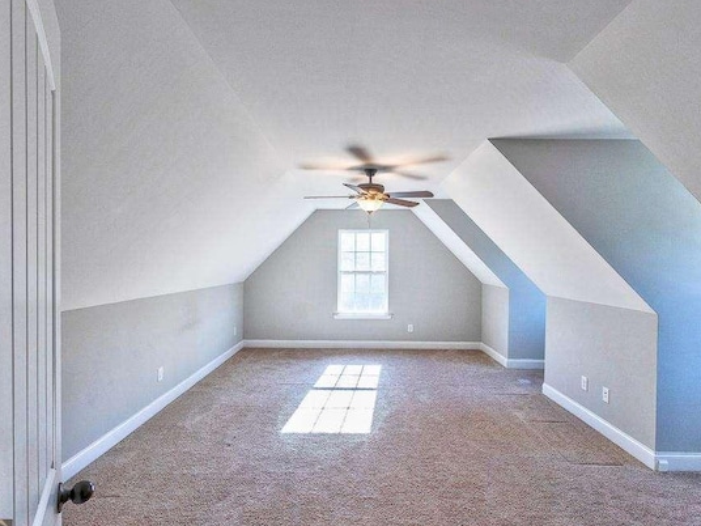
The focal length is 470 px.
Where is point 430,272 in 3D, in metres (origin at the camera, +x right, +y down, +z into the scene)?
(1.33, 0.16, 7.68)

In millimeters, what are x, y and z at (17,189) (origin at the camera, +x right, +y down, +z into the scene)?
(-471, -104, 658)

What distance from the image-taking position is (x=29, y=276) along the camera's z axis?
0.73m

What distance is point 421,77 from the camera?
237cm

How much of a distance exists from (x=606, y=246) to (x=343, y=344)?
499 centimetres

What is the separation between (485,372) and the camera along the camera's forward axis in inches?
242

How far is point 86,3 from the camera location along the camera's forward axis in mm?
1565

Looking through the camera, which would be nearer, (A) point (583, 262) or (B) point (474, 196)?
(A) point (583, 262)

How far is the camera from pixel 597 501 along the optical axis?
2.81m

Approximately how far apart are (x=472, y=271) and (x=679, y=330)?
4271 mm

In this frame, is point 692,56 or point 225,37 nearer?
point 692,56

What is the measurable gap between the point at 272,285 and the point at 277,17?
611 cm

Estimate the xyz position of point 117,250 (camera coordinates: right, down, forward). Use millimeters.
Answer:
(-1501, -79, 2987)

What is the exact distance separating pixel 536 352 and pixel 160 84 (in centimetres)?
584

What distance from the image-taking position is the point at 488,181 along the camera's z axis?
13.1 feet

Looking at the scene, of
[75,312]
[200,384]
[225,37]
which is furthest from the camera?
[200,384]

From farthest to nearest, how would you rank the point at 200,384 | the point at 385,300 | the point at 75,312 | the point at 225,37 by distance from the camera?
the point at 385,300 > the point at 200,384 > the point at 75,312 > the point at 225,37

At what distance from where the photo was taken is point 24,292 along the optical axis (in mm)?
692

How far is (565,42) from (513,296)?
4819mm

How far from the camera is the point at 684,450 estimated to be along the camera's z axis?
3.30 meters

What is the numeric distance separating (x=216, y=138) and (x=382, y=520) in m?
2.47

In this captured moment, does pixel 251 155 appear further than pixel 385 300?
No

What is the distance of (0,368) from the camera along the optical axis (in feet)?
1.84
